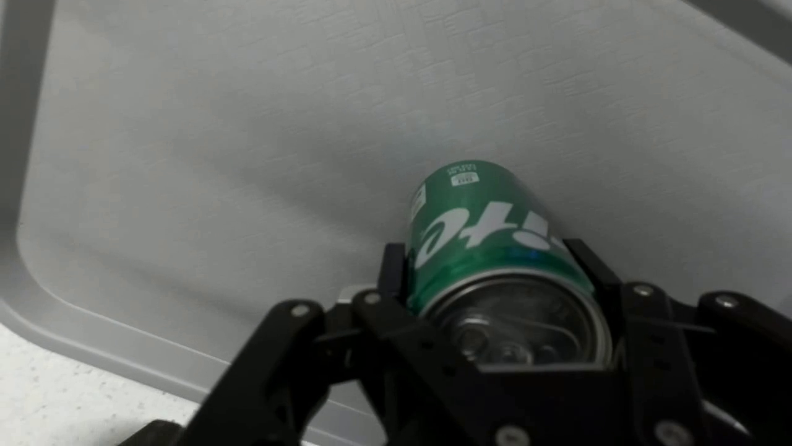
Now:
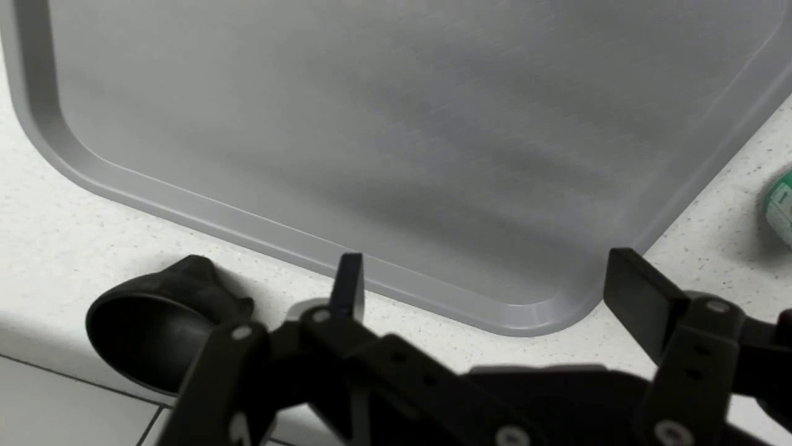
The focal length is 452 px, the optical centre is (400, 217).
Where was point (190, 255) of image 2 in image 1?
[156, 421]
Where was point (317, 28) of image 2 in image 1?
[382, 169]
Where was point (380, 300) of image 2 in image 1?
out of view
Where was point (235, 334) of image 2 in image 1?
on the gripper
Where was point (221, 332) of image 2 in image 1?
on the gripper
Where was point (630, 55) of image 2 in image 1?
[722, 223]
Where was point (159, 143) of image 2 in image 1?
[147, 284]
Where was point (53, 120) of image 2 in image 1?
[2, 250]
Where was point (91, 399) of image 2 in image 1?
out of view
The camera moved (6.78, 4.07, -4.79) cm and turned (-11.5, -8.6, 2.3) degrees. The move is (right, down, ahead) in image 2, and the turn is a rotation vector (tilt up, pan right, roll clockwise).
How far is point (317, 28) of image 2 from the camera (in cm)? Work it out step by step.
Same point in image 1: (382, 169)
Lens distortion: small
With the camera's turn undone = (382, 169) rotated by (11.5, 8.6, -2.3) degrees = (447, 73)
Parallax in x = 447 - 317 = 130 px
Pixels from centre = 447 - 400 = 47 px
Depth = (focal length * move right - pixels from centre * move ahead) / parallax = (452 * 6.78 - 47 * (-4.79)) / 130 = (3064.56 - (-225.13)) / 130 = 3289.69 / 130 = 25.3 cm
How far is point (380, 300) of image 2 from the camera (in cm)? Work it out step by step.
Same point in image 1: out of view, so can't triangulate
Estimated depth ≈ 37.3 cm
